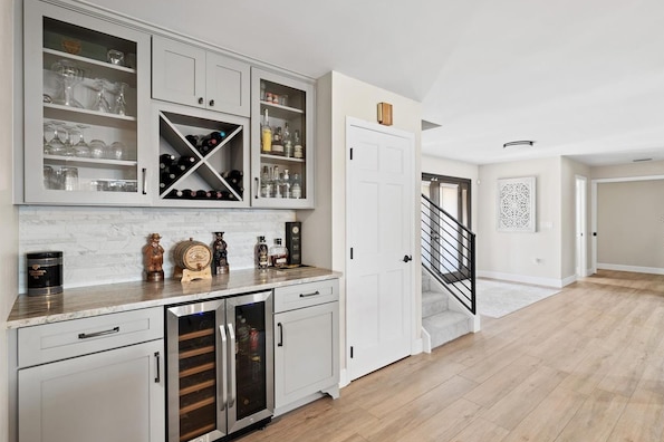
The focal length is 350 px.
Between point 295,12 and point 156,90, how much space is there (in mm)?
952

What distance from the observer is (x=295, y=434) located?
2.17 m

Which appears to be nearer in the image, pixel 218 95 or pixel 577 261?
pixel 218 95

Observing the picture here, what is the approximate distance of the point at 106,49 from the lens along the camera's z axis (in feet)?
6.91

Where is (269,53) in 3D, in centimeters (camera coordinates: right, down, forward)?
(-43, -118, 242)

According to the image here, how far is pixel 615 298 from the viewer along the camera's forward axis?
5.52 m

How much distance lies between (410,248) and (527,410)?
5.06 ft

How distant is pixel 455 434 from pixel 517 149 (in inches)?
199

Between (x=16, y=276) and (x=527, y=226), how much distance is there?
746 centimetres

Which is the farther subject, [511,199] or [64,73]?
[511,199]

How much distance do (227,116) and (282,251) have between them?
113cm

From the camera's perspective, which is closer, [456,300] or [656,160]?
[456,300]

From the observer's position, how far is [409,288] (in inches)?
131

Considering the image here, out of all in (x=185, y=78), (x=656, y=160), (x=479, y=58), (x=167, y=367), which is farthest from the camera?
(x=656, y=160)

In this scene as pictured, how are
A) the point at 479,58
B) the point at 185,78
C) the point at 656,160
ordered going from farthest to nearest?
the point at 656,160 → the point at 479,58 → the point at 185,78

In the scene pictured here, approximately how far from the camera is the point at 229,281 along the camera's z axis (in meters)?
2.22

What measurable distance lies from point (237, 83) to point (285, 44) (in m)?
0.43

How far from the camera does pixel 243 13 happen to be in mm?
2019

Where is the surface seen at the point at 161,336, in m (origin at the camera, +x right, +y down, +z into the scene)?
(-0.88, 0.60, 1.81)

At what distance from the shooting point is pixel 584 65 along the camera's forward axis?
268cm

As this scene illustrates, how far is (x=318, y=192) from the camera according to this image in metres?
2.83

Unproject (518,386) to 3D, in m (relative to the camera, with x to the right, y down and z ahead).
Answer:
(1.49, 1.32, 2.72)

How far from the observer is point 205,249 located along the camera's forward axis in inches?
91.6
